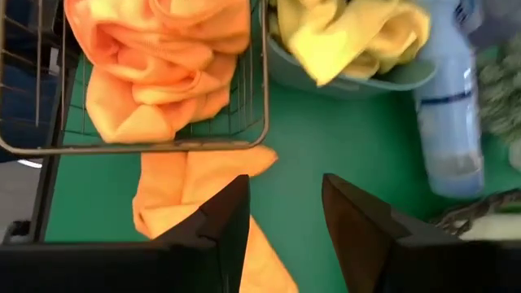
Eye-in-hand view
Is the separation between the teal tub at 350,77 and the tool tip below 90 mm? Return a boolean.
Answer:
False
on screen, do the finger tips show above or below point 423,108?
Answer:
The finger tips appear below point 423,108 in the image.
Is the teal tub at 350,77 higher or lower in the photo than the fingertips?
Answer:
The teal tub at 350,77 is higher in the photo.
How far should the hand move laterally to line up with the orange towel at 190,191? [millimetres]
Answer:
My estimate is 92 mm left.
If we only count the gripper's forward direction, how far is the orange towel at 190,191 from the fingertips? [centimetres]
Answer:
Approx. 18.0 cm.
